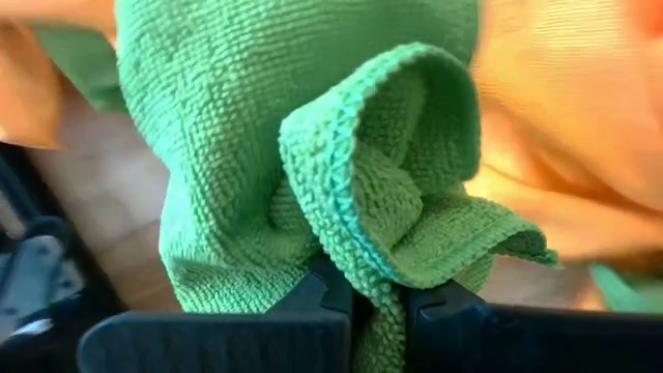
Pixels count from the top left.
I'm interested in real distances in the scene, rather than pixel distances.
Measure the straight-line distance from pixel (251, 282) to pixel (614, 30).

0.233 meters

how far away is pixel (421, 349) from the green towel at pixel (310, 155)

0.041 meters

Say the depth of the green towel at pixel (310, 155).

0.068 meters

